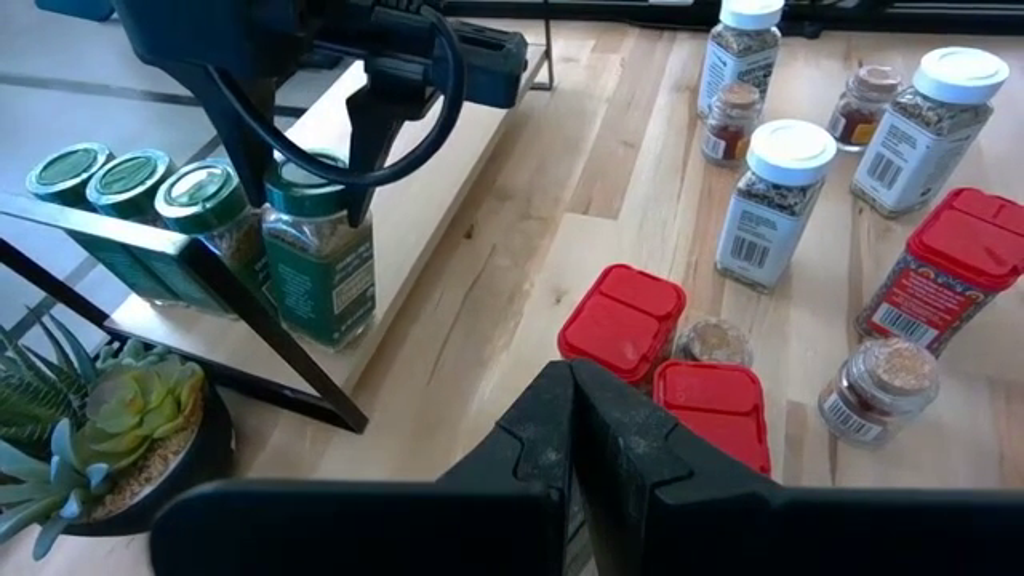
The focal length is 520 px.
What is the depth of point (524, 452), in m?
0.065
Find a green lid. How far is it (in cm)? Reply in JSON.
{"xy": [200, 202], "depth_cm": 24.9}
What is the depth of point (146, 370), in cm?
28.7
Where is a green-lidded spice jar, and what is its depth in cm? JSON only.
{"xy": [317, 250], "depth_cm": 25.1}
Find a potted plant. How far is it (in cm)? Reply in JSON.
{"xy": [116, 423], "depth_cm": 26.6}
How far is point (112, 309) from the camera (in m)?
0.370
